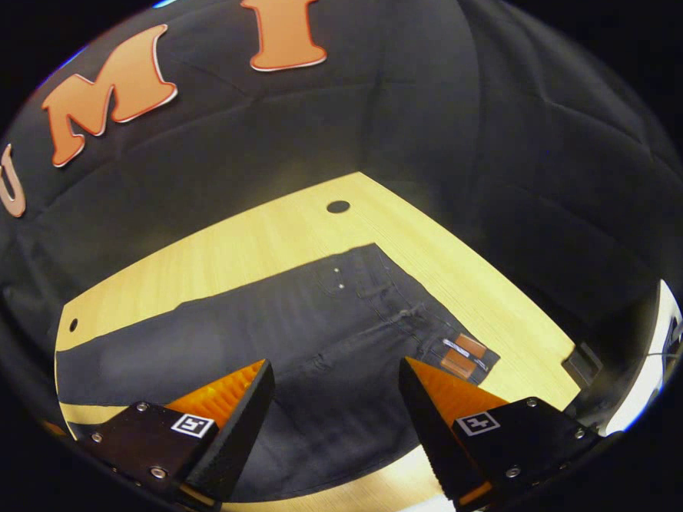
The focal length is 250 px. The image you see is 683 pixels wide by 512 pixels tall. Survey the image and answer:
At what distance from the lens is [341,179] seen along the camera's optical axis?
643mm

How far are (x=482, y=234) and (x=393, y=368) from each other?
2.531ft

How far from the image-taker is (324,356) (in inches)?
10.54

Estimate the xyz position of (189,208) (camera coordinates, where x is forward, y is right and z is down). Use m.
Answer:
(0.482, -0.349, -0.127)

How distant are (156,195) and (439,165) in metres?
0.773

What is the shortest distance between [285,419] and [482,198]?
865mm

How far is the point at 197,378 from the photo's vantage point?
0.248 meters

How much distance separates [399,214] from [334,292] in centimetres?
25.9

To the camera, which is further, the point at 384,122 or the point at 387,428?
the point at 384,122

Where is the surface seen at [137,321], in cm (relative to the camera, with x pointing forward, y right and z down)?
(33.5, -39.0, 14.0)

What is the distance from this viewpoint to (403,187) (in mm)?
723

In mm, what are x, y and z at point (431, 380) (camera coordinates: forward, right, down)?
(107, 48, 73)

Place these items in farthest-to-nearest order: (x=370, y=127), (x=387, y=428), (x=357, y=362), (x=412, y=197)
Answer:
(x=412, y=197) → (x=370, y=127) → (x=357, y=362) → (x=387, y=428)

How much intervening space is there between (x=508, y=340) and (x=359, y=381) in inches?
8.25

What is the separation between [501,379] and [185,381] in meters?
0.411

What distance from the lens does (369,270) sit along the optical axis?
1.251ft

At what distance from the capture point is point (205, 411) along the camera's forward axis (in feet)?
0.238

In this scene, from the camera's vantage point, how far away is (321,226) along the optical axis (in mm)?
494

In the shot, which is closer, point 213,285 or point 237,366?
point 237,366

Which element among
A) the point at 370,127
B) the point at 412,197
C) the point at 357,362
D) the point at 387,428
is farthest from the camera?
the point at 412,197

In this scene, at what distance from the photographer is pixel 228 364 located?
0.877 ft

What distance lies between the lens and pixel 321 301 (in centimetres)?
34.0

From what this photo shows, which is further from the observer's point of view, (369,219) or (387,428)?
(369,219)
